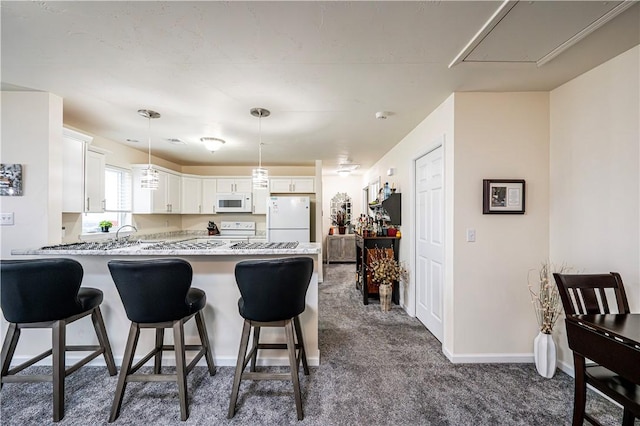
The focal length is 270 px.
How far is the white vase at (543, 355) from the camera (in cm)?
215.2
